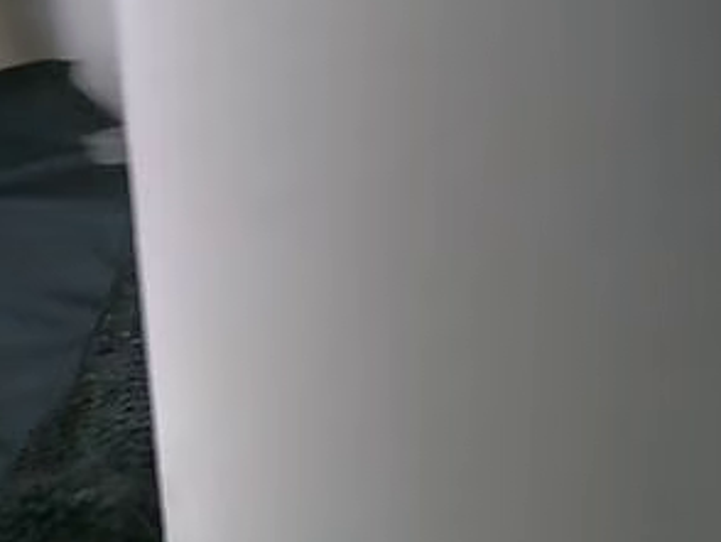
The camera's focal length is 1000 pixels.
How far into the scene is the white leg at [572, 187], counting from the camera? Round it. 5 cm
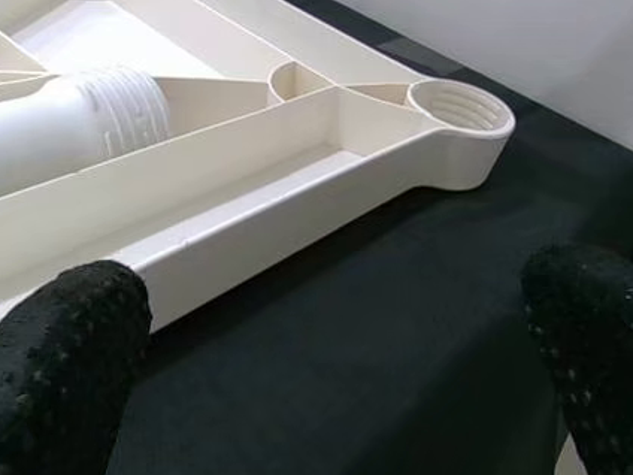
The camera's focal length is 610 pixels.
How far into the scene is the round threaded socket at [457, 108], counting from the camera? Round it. 32 cm
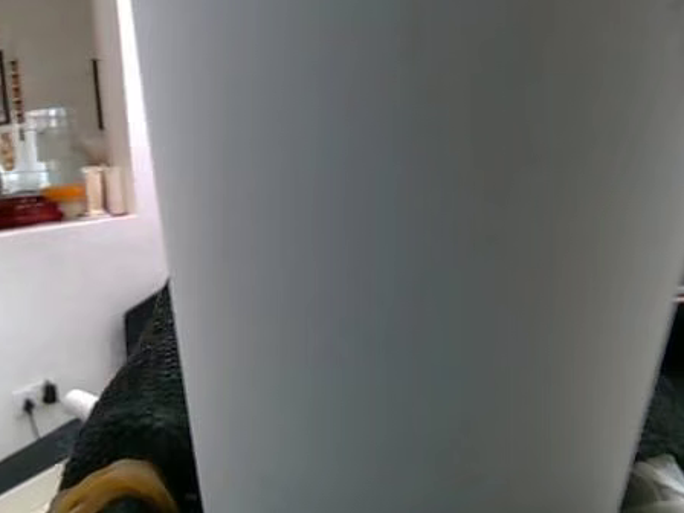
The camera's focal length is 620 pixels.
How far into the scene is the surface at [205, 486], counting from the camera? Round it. 7 cm
